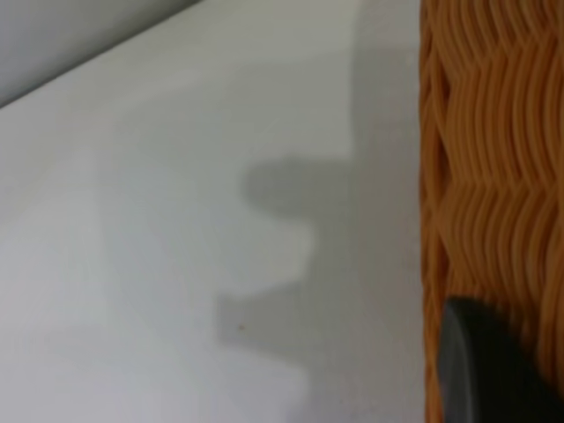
The range from the camera to the surface at (75, 188) is 32.1cm.
The range from the camera to the surface at (100, 346) is 31.2cm.
The range from the camera to the surface at (51, 117) is 32.8cm.
